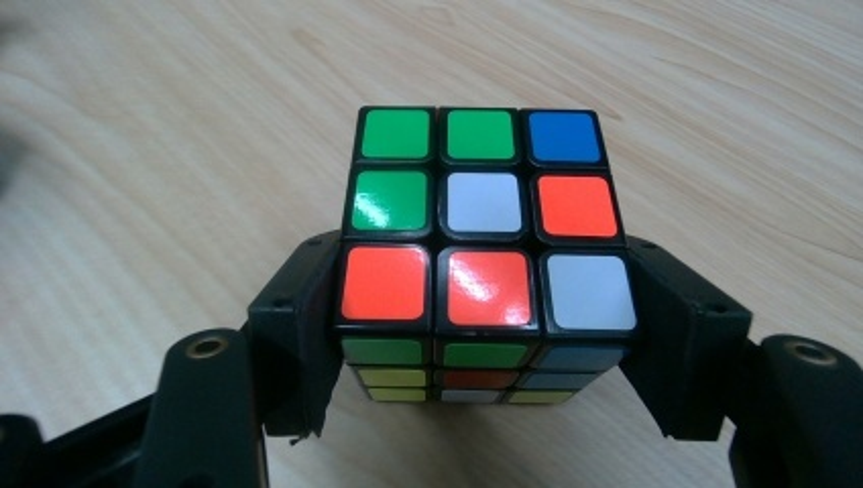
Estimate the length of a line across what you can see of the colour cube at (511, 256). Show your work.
Physical span ≈ 5.2 cm
Edge pixels: (342, 253), (624, 258)
Apparent span = √((624 − 342)² + (258 − 253)²) = 282 px
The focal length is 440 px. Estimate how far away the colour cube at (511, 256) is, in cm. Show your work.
Depth = focal length × physical span / apparent span = 440 × 5.2 / 282 = 8.1 cm
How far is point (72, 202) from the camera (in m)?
0.157
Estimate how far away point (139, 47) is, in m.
0.200
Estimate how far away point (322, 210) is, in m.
0.157
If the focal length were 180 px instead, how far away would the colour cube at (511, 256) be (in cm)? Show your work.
Depth = focal length × physical span / apparent span = 180 × 5.2 / 282 = 3.3 cm
